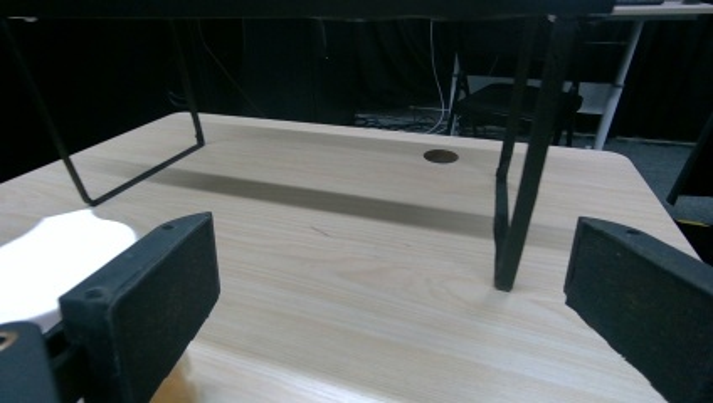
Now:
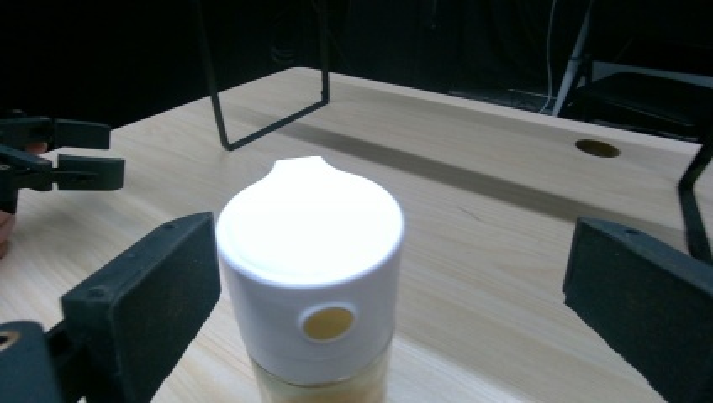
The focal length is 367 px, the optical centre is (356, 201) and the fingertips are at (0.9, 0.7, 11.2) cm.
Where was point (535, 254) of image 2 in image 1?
[371, 258]
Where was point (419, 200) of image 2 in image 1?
[275, 226]
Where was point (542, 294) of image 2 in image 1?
[370, 292]
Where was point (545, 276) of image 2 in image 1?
[376, 276]
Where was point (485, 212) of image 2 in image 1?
[334, 227]
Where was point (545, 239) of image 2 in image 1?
[382, 243]
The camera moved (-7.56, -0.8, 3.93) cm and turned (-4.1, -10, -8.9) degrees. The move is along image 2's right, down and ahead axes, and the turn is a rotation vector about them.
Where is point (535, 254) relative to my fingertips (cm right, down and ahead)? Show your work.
In image 1: (371, 258)
Lens distortion: small
Corrected for the turn = (371, 258) rotated by (4.1, 10, 8.9) degrees = (428, 239)
Parallax in x = 428 - 535 = -107 px
Pixels from centre = 428 - 356 = 72 px
Depth = (focal length · move right - pixels from centre · move ahead) / parallax = (367 · (-7.56) - 72 · 3.93) / (-107) = (-2774.52 - 282.96) / (-107) = -3057.48 / (-107) = 28.6 cm
Right of the camera = (x - centre x) · depth / focal length = (535 - 356) · 28.6 / 367 = 13.9 cm
Down from the camera = (y - centre y) · depth / focal length = (254 - 201) · 28.6 / 367 = 4.1 cm
Offset = (right, down, depth) - fingertips = (13.9, 4.1, 28.6) - (0.9, 0.7, 11.2) = (13.0, 3.4, 17.4) cm
Between the fingers? no
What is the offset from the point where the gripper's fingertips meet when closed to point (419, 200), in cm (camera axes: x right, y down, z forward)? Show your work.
In image 1: (275, 226)
Lens distortion: small
Corrected for the turn = (275, 226) rotated by (4.1, 10, 8.9) degrees = (339, 192)
Parallax in x = 339 - 419 = -80 px
Pixels from centre = 339 - 356 = -17 px
Depth = (focal length · move right - pixels from centre · move ahead) / parallax = (367 · (-7.56) - (-17) · 3.93) / (-80) = (-2774.52 - (-66.81)) / (-80) = -2707.71 / (-80) = 33.8 cm
Right of the camera = (x - centre x) · depth / focal length = (419 - 356) · 33.8 / 367 = 5.8 cm
Down from the camera = (y - centre y) · depth / focal length = (200 - 201) · 33.8 / 367 = -0.1 cm
Offset = (right, down, depth) - fingertips = (5.8, -0.1, 33.8) - (0.9, 0.7, 11.2) = (4.9, -0.8, 22.6) cm
Between the fingers? no
